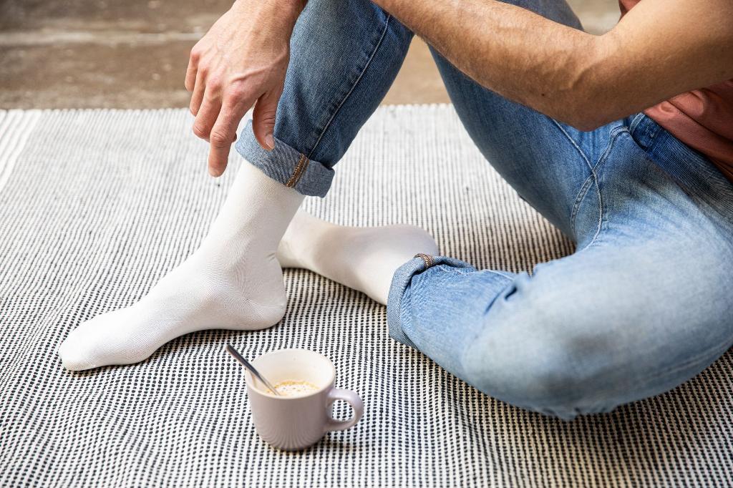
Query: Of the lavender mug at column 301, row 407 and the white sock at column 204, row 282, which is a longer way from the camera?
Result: The farther one is the white sock.
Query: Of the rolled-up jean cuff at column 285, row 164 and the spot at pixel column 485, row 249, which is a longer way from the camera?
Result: The farther one is the spot at pixel column 485, row 249.
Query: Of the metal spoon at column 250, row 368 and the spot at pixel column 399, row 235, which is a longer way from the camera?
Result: The farther one is the spot at pixel column 399, row 235.
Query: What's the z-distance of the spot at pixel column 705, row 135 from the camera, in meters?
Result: 1.220 meters, roughly.
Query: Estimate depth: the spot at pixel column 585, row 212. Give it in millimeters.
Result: Somewhere near 1282 millimeters.
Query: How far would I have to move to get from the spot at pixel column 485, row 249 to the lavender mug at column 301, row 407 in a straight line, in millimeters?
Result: Straight line: 503 millimeters.
